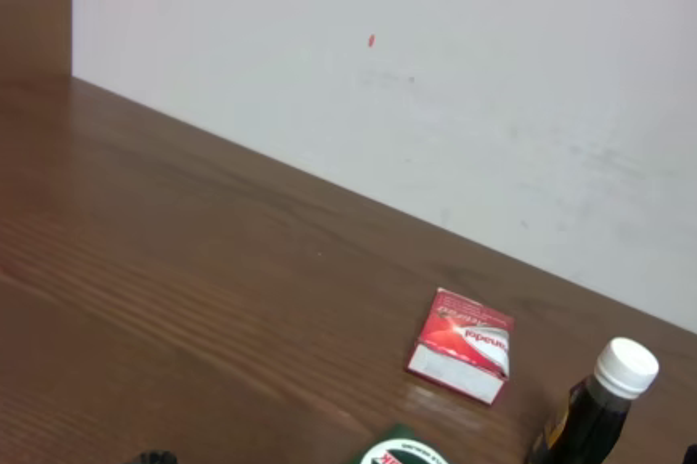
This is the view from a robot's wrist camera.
Does the right side of the frame lie nearer to the white cap at column 627, row 362 than the left side does? Answer in JSON.
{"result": "yes"}
If the red box at column 463, row 350 and the white cap at column 627, row 362 were each packed in a box cut exactly to size, which box would the red box at column 463, row 350 go into, the bigger box or the smaller box? Answer in JSON.
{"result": "the bigger box"}
With pixel rows counted downward from the top edge, which has the smaller row number, the white cap at column 627, row 362 or the dark bottle at column 577, row 440? Answer in JSON.
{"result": "the white cap"}
Holding which one near the lens would let the robot see less of the scene, the red box at column 463, row 350 or the white cap at column 627, row 362? Answer in JSON.
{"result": "the red box"}
